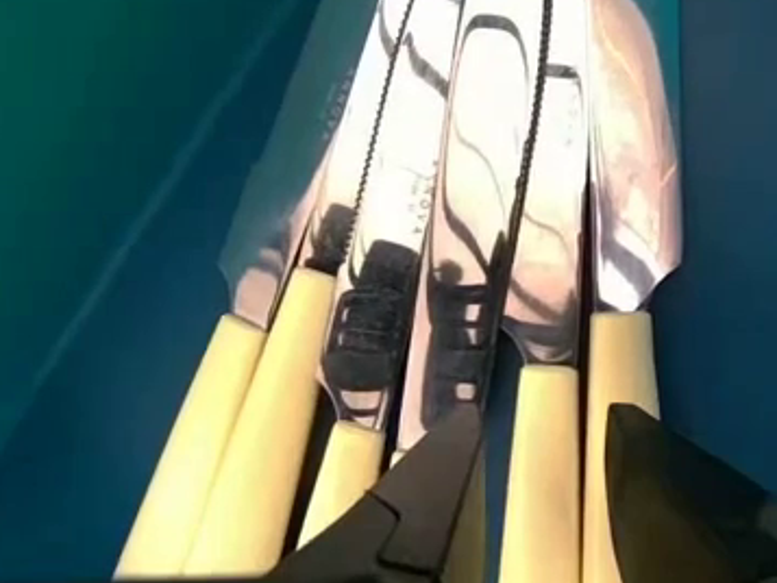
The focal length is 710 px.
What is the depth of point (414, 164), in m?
0.13
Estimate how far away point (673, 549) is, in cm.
8.1
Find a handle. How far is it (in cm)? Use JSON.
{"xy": [540, 553], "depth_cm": 12.2}
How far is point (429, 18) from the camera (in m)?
0.13
